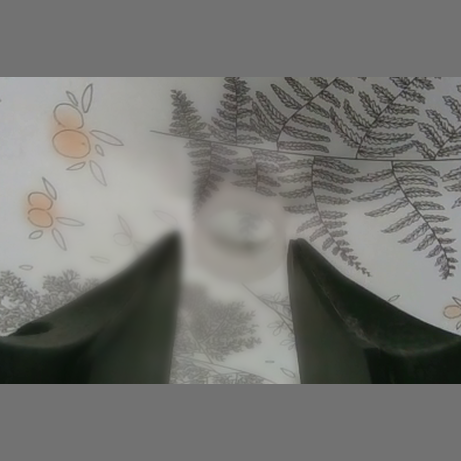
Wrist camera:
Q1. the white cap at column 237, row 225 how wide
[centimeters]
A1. Roughly 3.4 centimetres.

